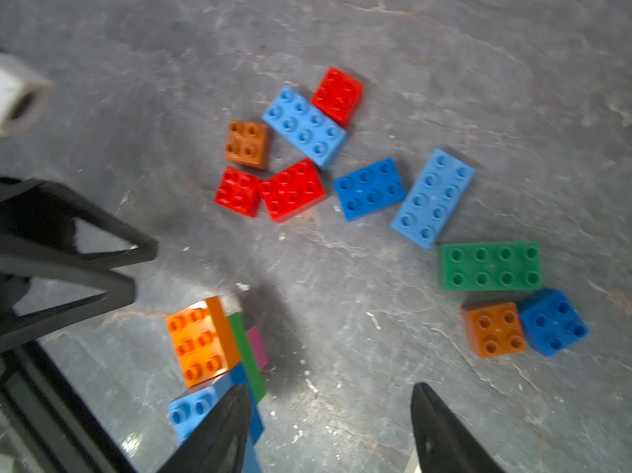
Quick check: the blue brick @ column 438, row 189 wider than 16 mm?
Yes

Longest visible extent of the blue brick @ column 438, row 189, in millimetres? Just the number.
63

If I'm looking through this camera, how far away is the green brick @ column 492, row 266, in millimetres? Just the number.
193

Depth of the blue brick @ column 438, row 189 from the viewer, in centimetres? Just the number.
20.1

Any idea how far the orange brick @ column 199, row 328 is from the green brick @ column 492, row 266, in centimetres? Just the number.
20.7

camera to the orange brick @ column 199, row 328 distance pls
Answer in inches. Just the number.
7.3

